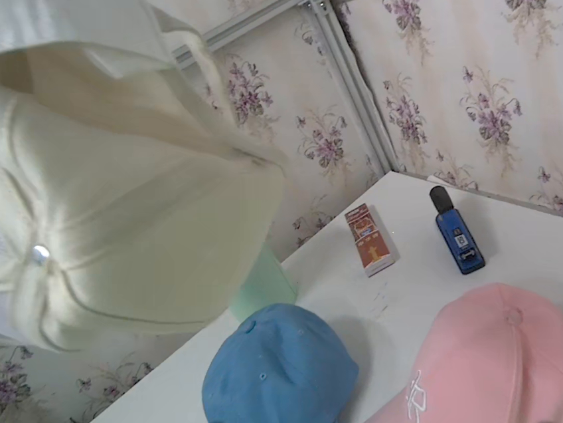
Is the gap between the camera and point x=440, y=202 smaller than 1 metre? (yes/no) yes
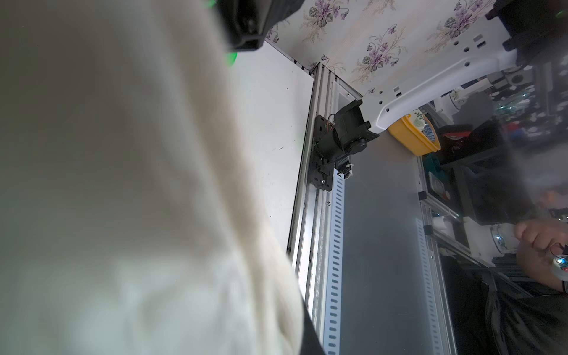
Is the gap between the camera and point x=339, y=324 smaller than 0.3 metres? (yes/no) no
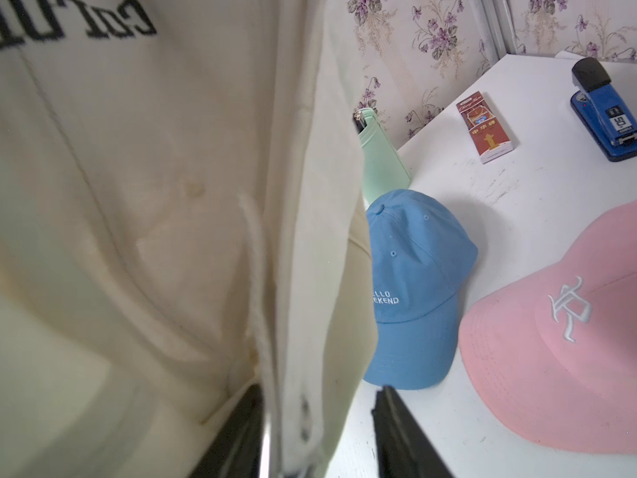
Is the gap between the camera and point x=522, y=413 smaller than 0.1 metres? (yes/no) no
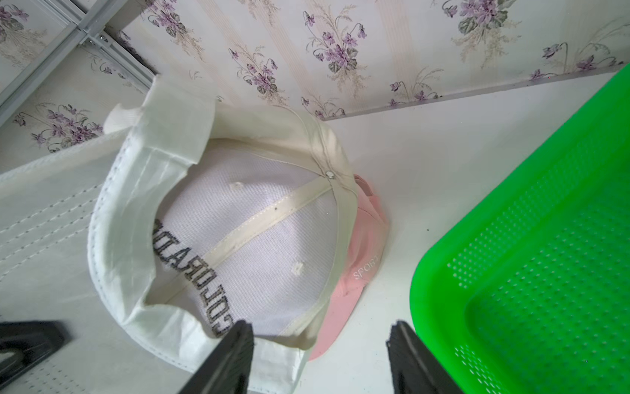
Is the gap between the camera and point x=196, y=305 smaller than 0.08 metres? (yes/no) no
